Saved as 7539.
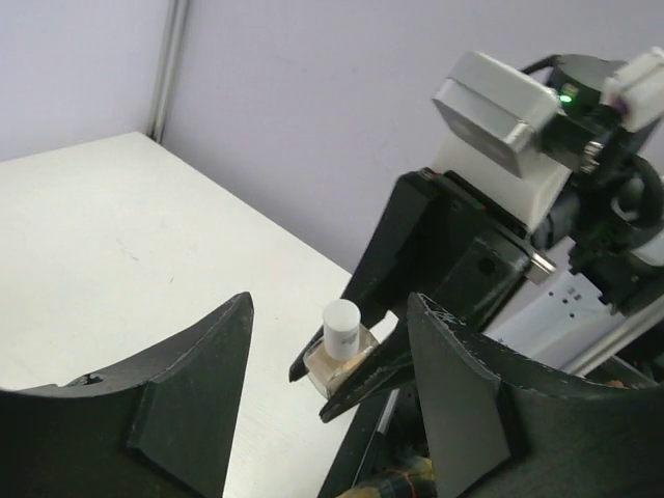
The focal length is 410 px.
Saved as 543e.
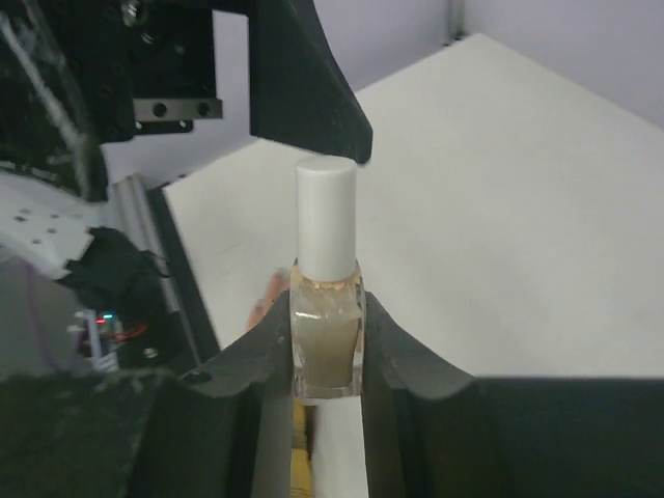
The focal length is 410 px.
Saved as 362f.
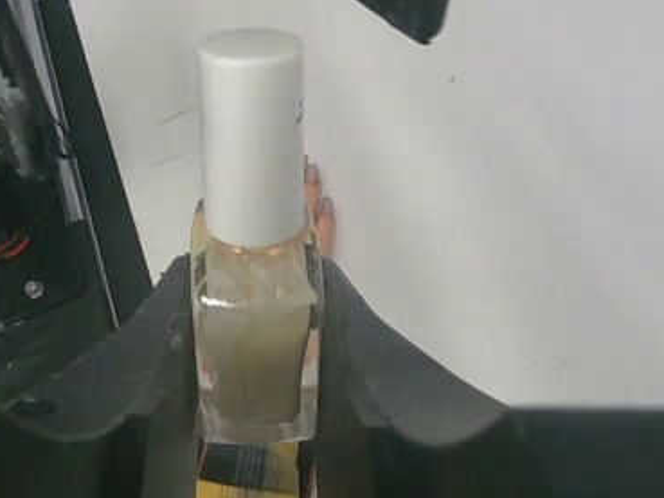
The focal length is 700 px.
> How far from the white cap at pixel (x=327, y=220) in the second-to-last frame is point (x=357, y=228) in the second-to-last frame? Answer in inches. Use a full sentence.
The straight-line distance between point (x=357, y=228) in the second-to-last frame and the white cap at pixel (x=327, y=220) in the second-to-last frame is 19.4in.
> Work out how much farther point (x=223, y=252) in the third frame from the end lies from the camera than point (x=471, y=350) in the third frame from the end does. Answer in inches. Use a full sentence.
Point (x=223, y=252) in the third frame from the end is more remote from the camera than point (x=471, y=350) in the third frame from the end by 24.4in.
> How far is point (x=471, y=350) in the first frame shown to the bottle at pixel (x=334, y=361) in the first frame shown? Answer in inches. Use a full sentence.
The direct distance between point (x=471, y=350) in the first frame shown and the bottle at pixel (x=334, y=361) in the first frame shown works out to 4.3in.
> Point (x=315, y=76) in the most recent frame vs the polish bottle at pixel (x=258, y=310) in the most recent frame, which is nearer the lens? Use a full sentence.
For point (x=315, y=76) in the most recent frame versus the polish bottle at pixel (x=258, y=310) in the most recent frame, closer to the camera is the polish bottle at pixel (x=258, y=310) in the most recent frame.
